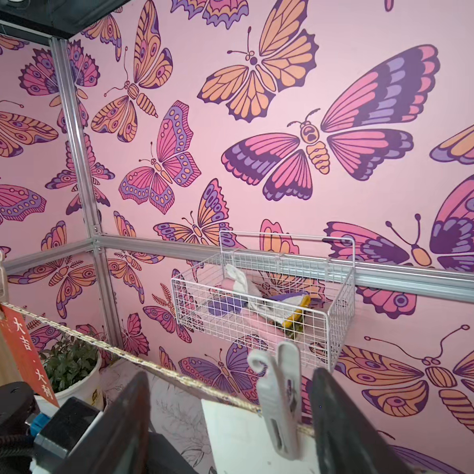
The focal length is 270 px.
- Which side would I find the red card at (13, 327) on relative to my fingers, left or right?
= left
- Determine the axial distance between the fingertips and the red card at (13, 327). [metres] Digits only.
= 0.179
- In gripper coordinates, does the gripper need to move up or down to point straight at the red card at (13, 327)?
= down
